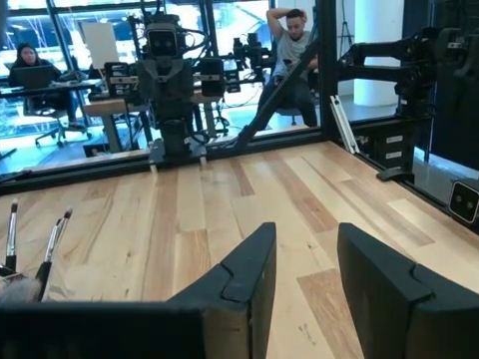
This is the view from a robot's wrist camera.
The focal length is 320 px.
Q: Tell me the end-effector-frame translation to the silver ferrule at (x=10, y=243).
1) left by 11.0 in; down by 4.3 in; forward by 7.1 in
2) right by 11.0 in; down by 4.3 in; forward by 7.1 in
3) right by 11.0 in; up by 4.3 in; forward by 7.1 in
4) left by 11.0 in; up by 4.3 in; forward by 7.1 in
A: 1)
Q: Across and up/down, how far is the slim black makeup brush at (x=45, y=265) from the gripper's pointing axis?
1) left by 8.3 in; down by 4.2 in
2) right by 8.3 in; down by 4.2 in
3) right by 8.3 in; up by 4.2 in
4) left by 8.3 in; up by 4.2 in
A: 1)
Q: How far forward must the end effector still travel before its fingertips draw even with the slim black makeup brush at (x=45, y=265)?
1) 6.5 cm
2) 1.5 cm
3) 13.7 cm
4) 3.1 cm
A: 3)
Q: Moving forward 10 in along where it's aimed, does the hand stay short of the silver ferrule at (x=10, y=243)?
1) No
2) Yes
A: 1)
